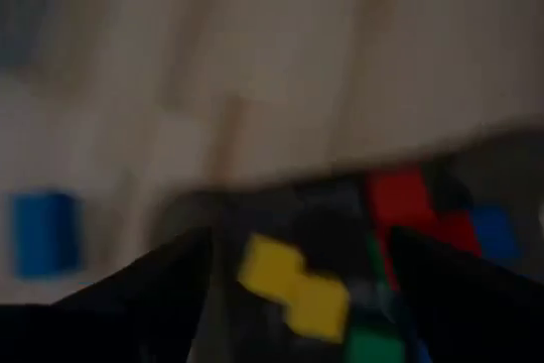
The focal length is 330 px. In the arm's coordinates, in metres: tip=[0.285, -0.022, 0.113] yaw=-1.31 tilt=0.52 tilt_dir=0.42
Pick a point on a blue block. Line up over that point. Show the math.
Blue block: pixel (46, 233)
Going straight down, the gripper lands at: (306, 240)
Error right in the picture ~ -0.175 m
Error up in the picture ~ 0.005 m
Picture right, in the arm's axes = (cos(yaw), sin(yaw)) = (cos(-1.31), sin(-1.31)) = (0.258, -0.966)
Picture up, in the arm's axes = (-sin(yaw), cos(yaw)) = (0.966, 0.258)
Move = error right * picture right + error up * picture up = -0.175 * (0.258, -0.966) + 0.005 * (0.966, 0.258) = (-0.040, 0.170) m
New position = tip + move = (0.285, -0.022) + (-0.040, 0.170) = (0.245, 0.148) m
Length of the move = sqrt((-0.040)**2 + 0.170**2) = 0.175 m
Lined up before the move (within 0.02 m)? 0.175 >= 0.02, so no
